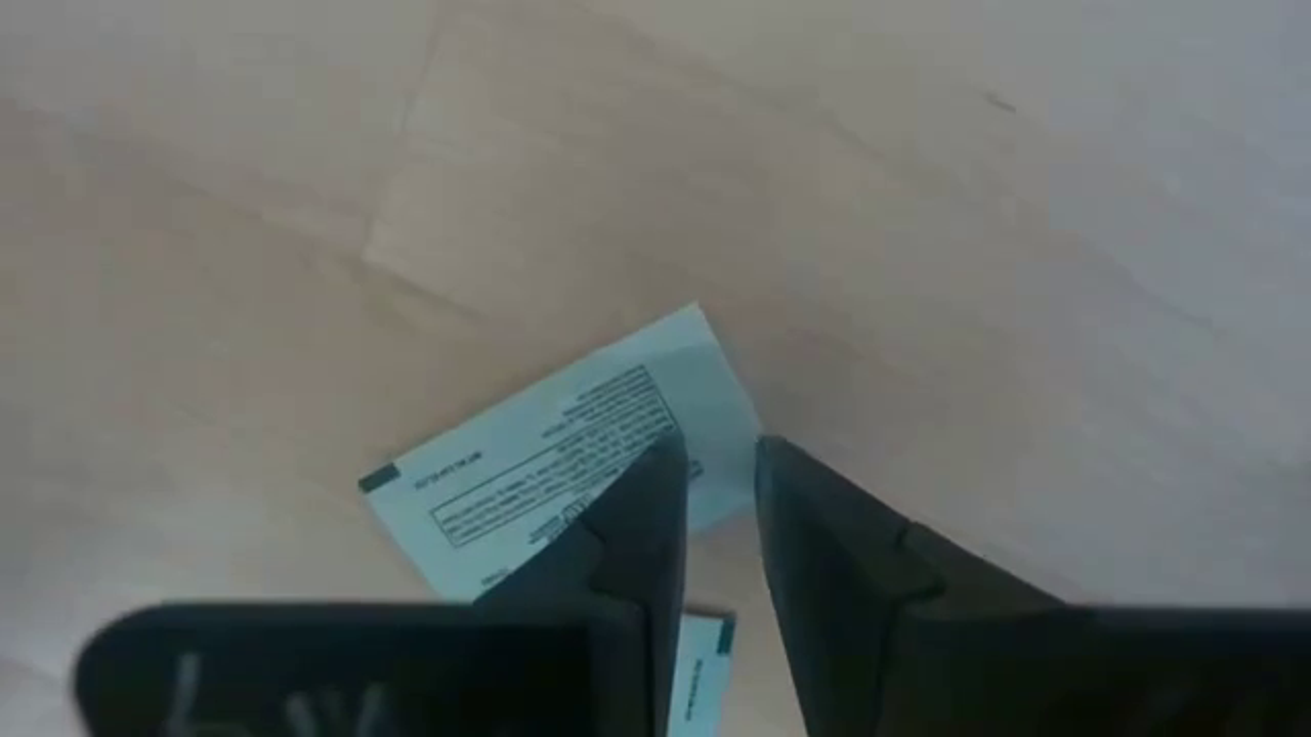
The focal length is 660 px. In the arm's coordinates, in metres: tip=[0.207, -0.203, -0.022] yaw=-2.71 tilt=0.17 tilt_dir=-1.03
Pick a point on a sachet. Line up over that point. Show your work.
Sachet: at (560, 473)
Where the gripper would land: (715, 474)
Offset right in the image ≈ -0.024 m
Offset up in the image ≈ 0.003 m
Image right, in the arm's axes = (cos(yaw), sin(yaw)) = (cos(-2.71), sin(-2.71)) = (-0.908, -0.418)
Image up, in the arm's axes = (-sin(yaw), cos(yaw)) = (0.418, -0.908)
Move = offset right * image right + offset up * image up = -0.024 * (-0.908, -0.418) + 0.003 * (0.418, -0.908) = (0.023, 0.007) m
Goal = tip + move = (0.207, -0.203) + (0.023, 0.007) = (0.230, -0.196) m
Length of the move = sqrt(0.023^2 + 0.007^2) = 0.024 m
Lined up before moving (within 0.02 m)? 0.024 >= 0.02, so no
